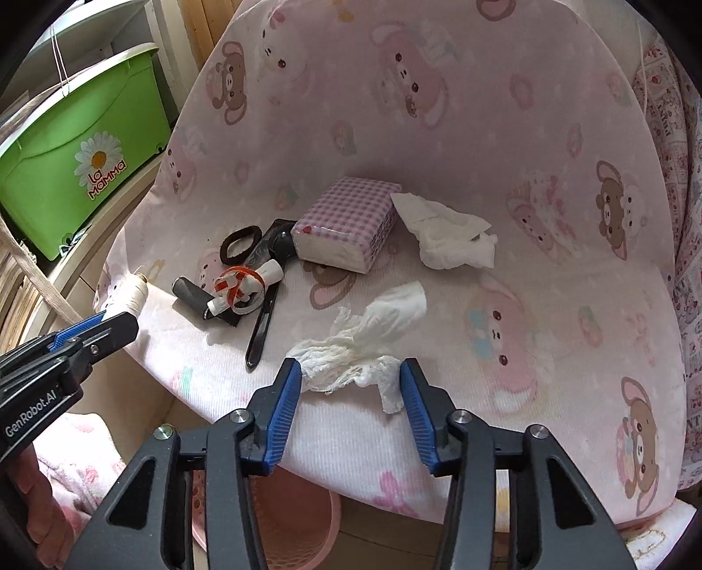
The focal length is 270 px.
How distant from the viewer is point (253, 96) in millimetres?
188

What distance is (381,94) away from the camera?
0.159 m

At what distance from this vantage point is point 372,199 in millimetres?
175

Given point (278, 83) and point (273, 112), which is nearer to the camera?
point (278, 83)

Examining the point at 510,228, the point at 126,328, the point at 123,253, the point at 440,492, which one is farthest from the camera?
the point at 123,253

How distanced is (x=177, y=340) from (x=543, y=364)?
0.235 metres

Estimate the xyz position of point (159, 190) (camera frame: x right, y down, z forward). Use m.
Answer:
(-0.221, -0.122, 0.236)

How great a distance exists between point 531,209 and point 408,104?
0.135 m

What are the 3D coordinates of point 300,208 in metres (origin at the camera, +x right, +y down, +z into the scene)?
(-0.045, -0.078, 0.229)

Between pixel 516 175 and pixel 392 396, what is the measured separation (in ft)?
0.626

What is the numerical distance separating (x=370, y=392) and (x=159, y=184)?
307 mm

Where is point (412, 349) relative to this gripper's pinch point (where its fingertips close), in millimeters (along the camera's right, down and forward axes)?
(32, -8, 10)

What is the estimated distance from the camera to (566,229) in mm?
176

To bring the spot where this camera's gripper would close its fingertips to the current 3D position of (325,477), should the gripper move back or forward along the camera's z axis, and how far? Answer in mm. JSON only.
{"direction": "back", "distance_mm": 24}

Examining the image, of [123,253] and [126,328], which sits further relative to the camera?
[123,253]

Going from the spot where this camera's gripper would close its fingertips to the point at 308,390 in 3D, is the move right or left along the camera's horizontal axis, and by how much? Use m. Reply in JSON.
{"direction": "left", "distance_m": 0.023}

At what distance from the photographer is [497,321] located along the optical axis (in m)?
0.141

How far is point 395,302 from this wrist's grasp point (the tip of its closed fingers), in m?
0.040

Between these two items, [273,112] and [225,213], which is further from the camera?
[225,213]

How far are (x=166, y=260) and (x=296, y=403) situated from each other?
209 mm

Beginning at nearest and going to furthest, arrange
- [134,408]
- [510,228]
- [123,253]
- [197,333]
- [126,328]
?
[126,328] → [197,333] → [510,228] → [123,253] → [134,408]

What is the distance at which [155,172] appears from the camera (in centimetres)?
39.2

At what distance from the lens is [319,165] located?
8.69 inches

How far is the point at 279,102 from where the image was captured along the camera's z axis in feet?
0.596

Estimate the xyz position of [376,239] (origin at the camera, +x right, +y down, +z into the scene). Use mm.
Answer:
(16, -35, 164)

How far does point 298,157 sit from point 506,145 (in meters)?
0.179

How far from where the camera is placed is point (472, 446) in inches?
2.44
